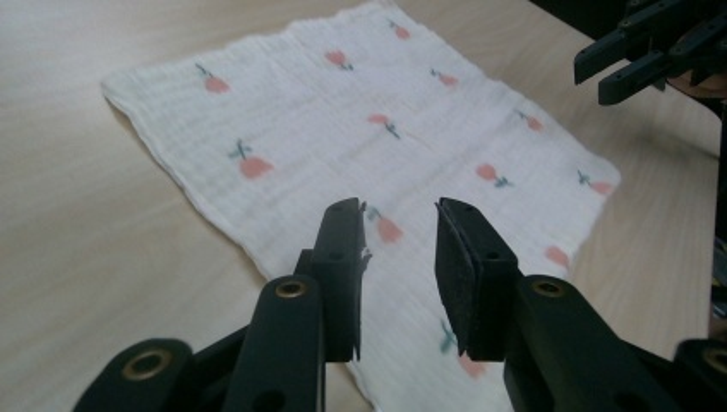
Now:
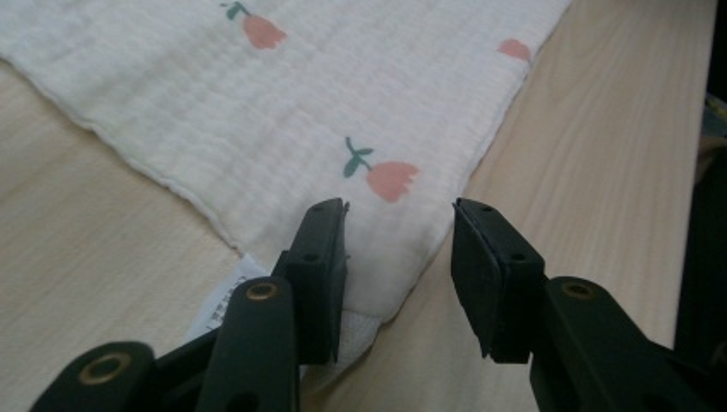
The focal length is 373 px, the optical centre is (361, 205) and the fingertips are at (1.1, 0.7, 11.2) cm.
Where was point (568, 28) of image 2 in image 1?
[599, 230]
